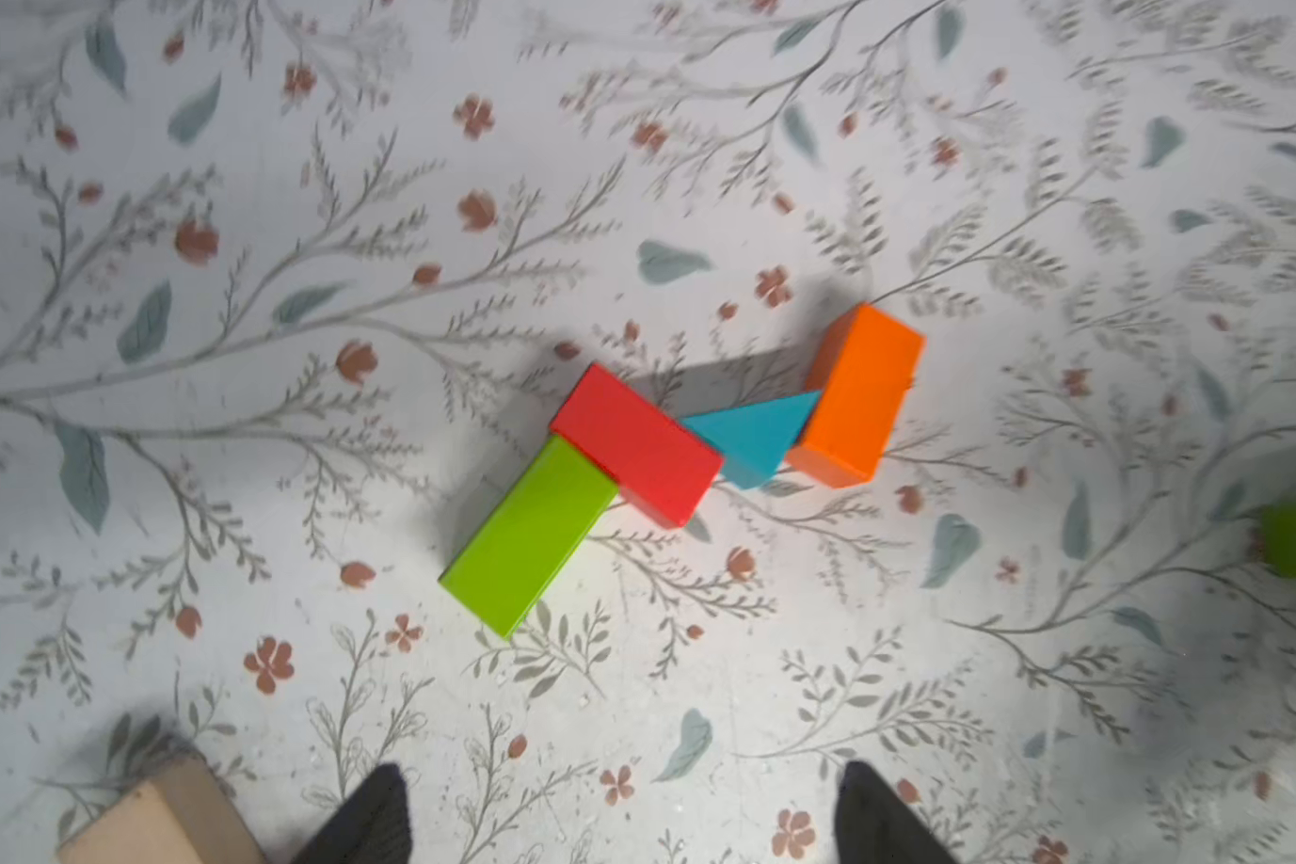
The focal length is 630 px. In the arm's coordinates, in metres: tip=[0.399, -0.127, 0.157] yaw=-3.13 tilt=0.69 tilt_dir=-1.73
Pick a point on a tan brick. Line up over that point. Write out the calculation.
Tan brick: pixel (161, 860)
Spot straight below the gripper: (566, 666)
Error right in the picture ≈ -0.119 m
Error up in the picture ≈ -0.044 m
Picture right, in the arm's axes = (cos(yaw), sin(yaw)) = (cos(-3.13), sin(-3.13)) = (-1.000, -0.012)
Picture up, in the arm's axes = (-sin(yaw), cos(yaw)) = (0.012, -1.000)
Move = error right × picture right + error up × picture up = -0.119 × (-1.000, -0.012) + (-0.044) × (0.012, -1.000) = (0.118, 0.045) m
Target = tip + move = (0.399, -0.127) + (0.118, 0.045) = (0.517, -0.082) m
Length of the move = √(0.118² + 0.045²) = 0.126 m
Lined up already (within 0.02 m)? 0.126 ≥ 0.02, so no
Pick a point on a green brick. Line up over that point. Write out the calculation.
Green brick: pixel (527, 536)
Spot straight below the gripper: (566, 666)
Error right in the picture ≈ -0.016 m
Error up in the picture ≈ 0.043 m
Picture right, in the arm's axes = (cos(yaw), sin(yaw)) = (cos(-3.13), sin(-3.13)) = (-1.000, -0.012)
Picture up, in the arm's axes = (-sin(yaw), cos(yaw)) = (0.012, -1.000)
Move = error right × picture right + error up × picture up = -0.016 × (-1.000, -0.012) + 0.043 × (0.012, -1.000) = (0.017, -0.043) m
Target = tip + move = (0.399, -0.127) + (0.017, -0.043) = (0.416, -0.170) m
Length of the move = √(0.017² + (-0.043)²) = 0.046 m
Lined up already (within 0.02 m)? 0.046 ≥ 0.02, so no
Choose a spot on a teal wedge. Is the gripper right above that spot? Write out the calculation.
Teal wedge: pixel (752, 441)
Spot straight below the gripper: (566, 666)
Error right in the picture ≈ 0.064 m
Error up in the picture ≈ 0.074 m
Picture right, in the arm's axes = (cos(yaw), sin(yaw)) = (cos(-3.13), sin(-3.13)) = (-1.000, -0.012)
Picture up, in the arm's axes = (-sin(yaw), cos(yaw)) = (0.012, -1.000)
Move = error right × picture right + error up × picture up = 0.064 × (-1.000, -0.012) + 0.074 × (0.012, -1.000) = (-0.063, -0.075) m
Target = tip + move = (0.399, -0.127) + (-0.063, -0.075) = (0.336, -0.202) m
Length of the move = √((-0.063)² + (-0.075)²) = 0.098 m
Lined up (within 0.02 m)? 0.098 ≥ 0.02, so no
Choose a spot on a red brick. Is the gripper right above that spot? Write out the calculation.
Red brick: pixel (635, 441)
Spot straight below the gripper: (566, 666)
Error right in the picture ≈ 0.022 m
Error up in the picture ≈ 0.074 m
Picture right, in the arm's axes = (cos(yaw), sin(yaw)) = (cos(-3.13), sin(-3.13)) = (-1.000, -0.012)
Picture up, in the arm's axes = (-sin(yaw), cos(yaw)) = (0.012, -1.000)
Move = error right × picture right + error up × picture up = 0.022 × (-1.000, -0.012) + 0.074 × (0.012, -1.000) = (-0.021, -0.074) m
Target = tip + move = (0.399, -0.127) + (-0.021, -0.074) = (0.378, -0.201) m
Length of the move = √((-0.021)² + (-0.074)²) = 0.077 m
Lined up (within 0.02 m)? 0.077 ≥ 0.02, so no
